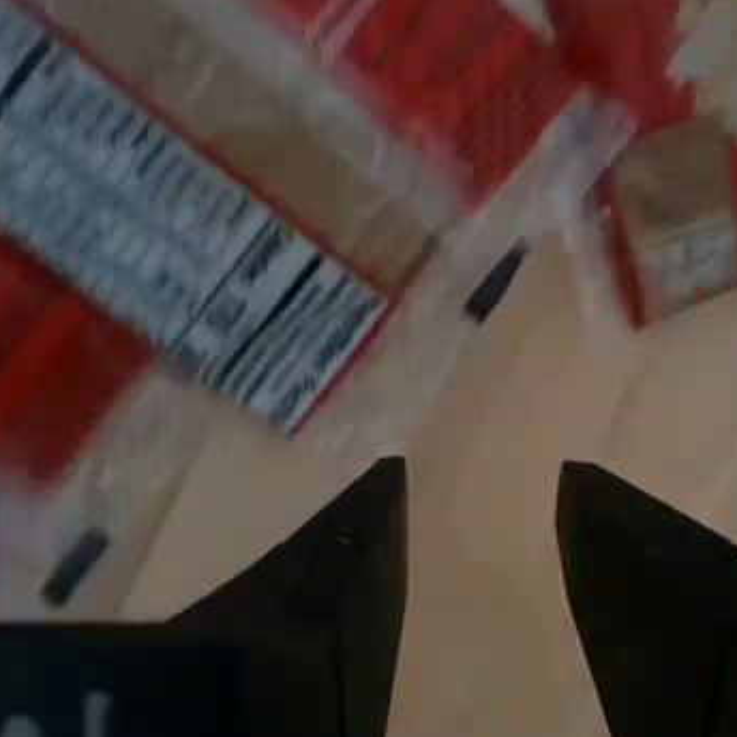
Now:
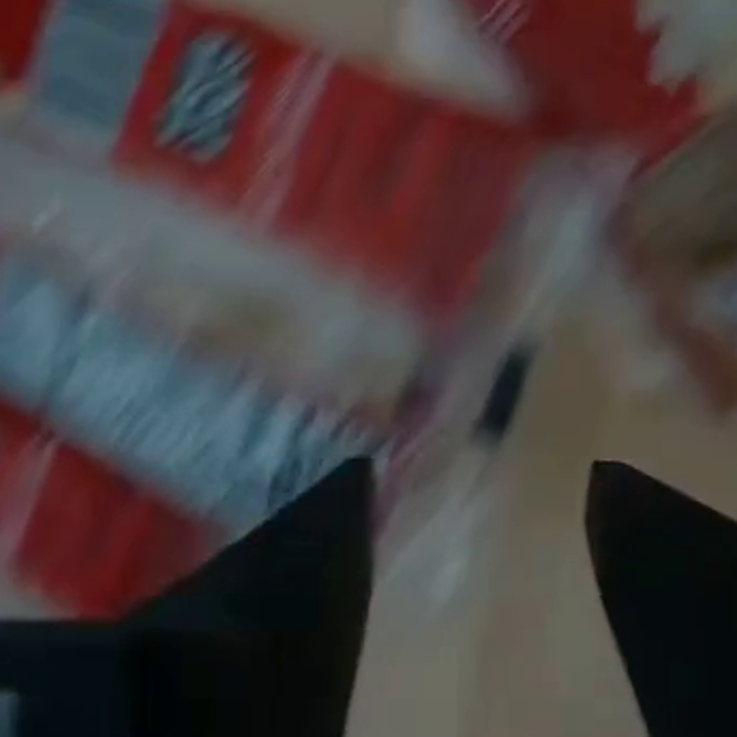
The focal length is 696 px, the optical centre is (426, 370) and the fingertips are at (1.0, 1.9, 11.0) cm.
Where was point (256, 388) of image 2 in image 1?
[260, 222]
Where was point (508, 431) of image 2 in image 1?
[489, 315]
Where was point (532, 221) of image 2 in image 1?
[553, 138]
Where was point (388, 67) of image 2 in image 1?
out of view
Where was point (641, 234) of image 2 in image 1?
[621, 184]
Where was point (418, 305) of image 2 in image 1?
[455, 187]
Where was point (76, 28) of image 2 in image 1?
out of view
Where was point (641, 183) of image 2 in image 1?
[636, 145]
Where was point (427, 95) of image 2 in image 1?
[509, 3]
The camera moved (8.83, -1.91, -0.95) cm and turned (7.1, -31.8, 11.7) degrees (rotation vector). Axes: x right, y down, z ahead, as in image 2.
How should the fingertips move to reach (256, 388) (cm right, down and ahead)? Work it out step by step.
Match in image 1: (260, 222)
Lens distortion: small
With the camera's turn undone = (260, 222) rotated by (-7.1, 31.8, -11.7) degrees = (636, 306)
Parallax in x = 636 - 256 = 380 px
Pixels from centre = 636 - 426 = 210 px
Depth = (focal length · move right - pixels from centre · move ahead) / parallax = (696 · 8.83 - 210 · (-0.95)) / 380 = (6145.68 - (-199.5)) / 380 = 6345.18 / 380 = 16.7 cm
Right of the camera = (x - centre x) · depth / focal length = (256 - 426) · 16.7 / 696 = -4.1 cm
Down from the camera = (y - centre y) · depth / focal length = (388 - 370) · 16.7 / 696 = 0.4 cm
From the fingertips = (right, down, depth) - fingertips = (-4.1, 0.4, 16.7) - (1.0, 1.9, 11.0) = (-5.1, -1.5, 5.7) cm
Between the fingers? no
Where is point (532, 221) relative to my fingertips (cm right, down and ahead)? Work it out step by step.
Match in image 1: (553, 138)
Lens distortion: small
With the camera's turn undone = (553, 138) rotated by (-7.1, 31.8, -11.7) degrees = (972, 108)
Parallax in x = 972 - 532 = 440 px
Pixels from centre = 972 - 426 = 546 px
Depth = (focal length · move right - pixels from centre · move ahead) / parallax = (696 · 8.83 - 546 · (-0.95)) / 440 = (6145.68 - (-518.7)) / 440 = 6664.38 / 440 = 15.1 cm
Right of the camera = (x - centre x) · depth / focal length = (532 - 426) · 15.1 / 696 = 2.3 cm
Down from the camera = (y - centre y) · depth / focal length = (221 - 370) · 15.1 / 696 = -3.2 cm
From the fingertips = (right, down, depth) - fingertips = (2.3, -3.2, 15.1) - (1.0, 1.9, 11.0) = (1.3, -5.1, 4.1) cm
Between the fingers? no
